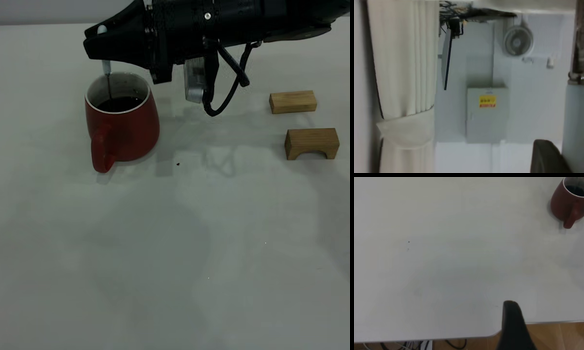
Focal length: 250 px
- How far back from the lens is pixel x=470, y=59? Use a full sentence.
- The depth of pixel x=470, y=59 is 291.7 cm.
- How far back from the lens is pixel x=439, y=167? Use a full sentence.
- The depth of pixel x=439, y=167 is 310.9 cm.
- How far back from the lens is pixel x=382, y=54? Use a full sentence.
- The depth of pixel x=382, y=54 is 65.7 cm.
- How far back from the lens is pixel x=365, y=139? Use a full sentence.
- The depth of pixel x=365, y=139 is 68.8 cm.
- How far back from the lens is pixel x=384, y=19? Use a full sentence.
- The depth of pixel x=384, y=19 is 64.1 cm.
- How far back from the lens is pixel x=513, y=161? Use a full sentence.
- The depth of pixel x=513, y=161 is 307.8 cm.
